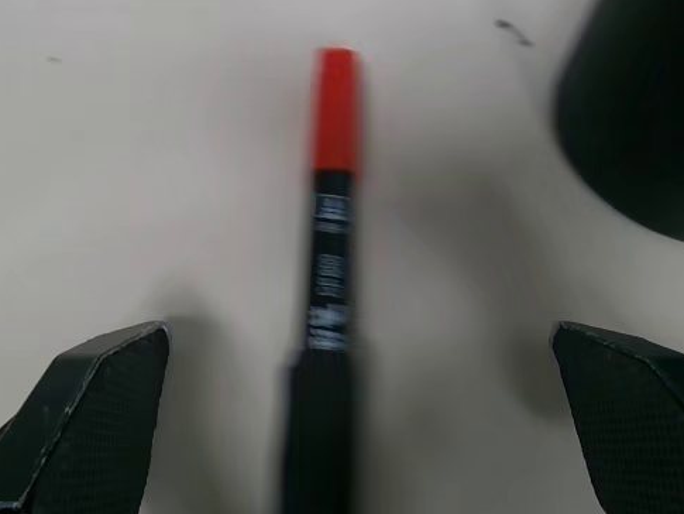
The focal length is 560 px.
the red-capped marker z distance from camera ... 12 cm
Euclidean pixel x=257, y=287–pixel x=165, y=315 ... 2 cm
